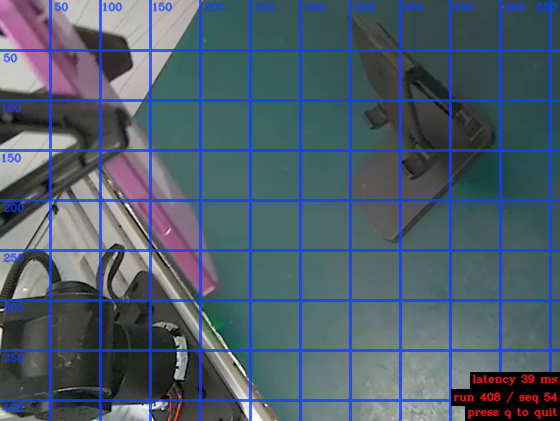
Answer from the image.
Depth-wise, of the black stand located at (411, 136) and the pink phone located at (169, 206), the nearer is the pink phone.
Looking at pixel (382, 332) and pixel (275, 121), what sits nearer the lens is pixel (382, 332).
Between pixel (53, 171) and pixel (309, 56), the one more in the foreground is pixel (53, 171).
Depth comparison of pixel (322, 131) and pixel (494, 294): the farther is pixel (322, 131).
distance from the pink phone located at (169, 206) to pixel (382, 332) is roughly 232 mm
